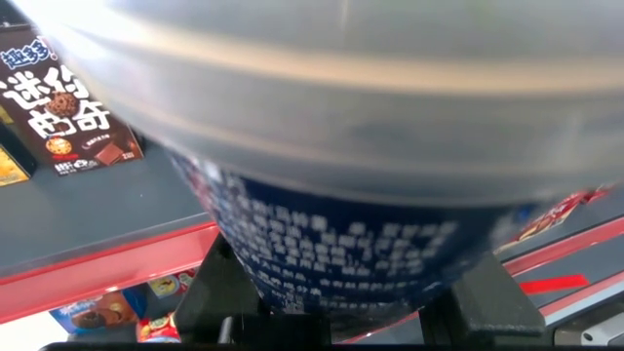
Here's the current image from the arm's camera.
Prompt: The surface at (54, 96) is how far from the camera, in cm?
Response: 28.4 cm

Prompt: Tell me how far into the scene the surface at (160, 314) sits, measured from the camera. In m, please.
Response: 0.583 m

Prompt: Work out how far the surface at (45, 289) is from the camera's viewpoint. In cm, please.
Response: 26.9 cm

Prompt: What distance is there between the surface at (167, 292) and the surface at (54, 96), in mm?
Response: 437 mm

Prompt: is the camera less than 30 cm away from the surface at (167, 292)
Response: No

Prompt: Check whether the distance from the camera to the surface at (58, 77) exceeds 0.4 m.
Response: No

